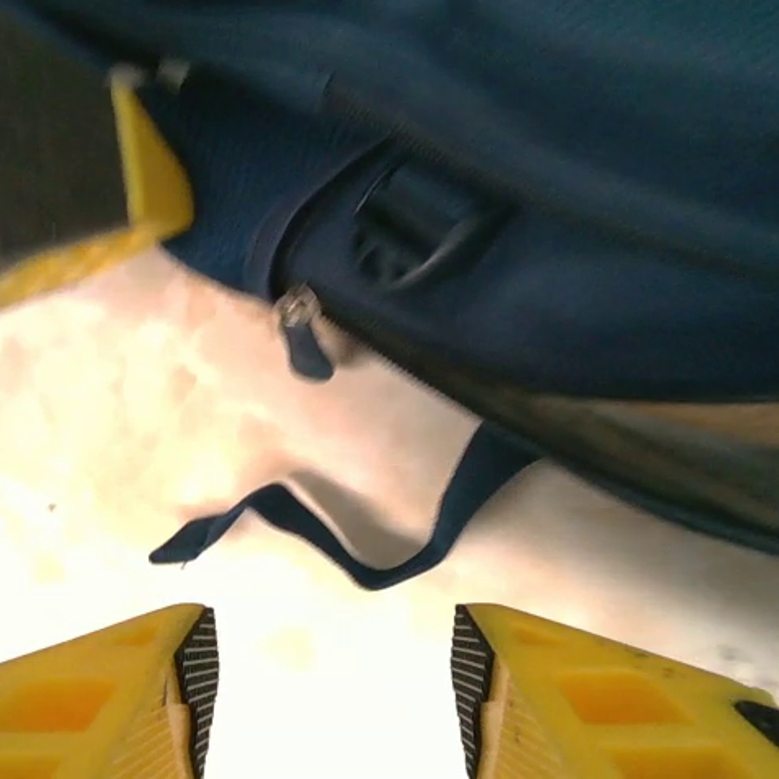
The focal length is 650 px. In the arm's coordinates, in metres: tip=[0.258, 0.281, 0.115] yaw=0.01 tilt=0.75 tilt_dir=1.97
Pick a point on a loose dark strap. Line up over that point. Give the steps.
Loose dark strap: at (374, 578)
Where the gripper would land: (453, 589)
Error right in the image ≈ -0.023 m
Error up in the image ≈ 0.003 m
Image right, in the arm's axes = (cos(yaw), sin(yaw)) = (cos(0.01), sin(0.01)) = (1.000, 0.010)
Image up, in the arm's axes = (-sin(yaw), cos(yaw)) = (-0.010, 1.000)
Move = error right × image right + error up × image up = -0.023 × (1.000, 0.010) + 0.003 × (-0.010, 1.000) = (-0.023, 0.003) m
Target = tip + move = (0.258, 0.281) + (-0.023, 0.003) = (0.235, 0.284) m
Distance to move = √((-0.023)² + 0.003²) = 0.023 m
Lined up already (within 0.02 m)? 0.023 ≥ 0.02, so no
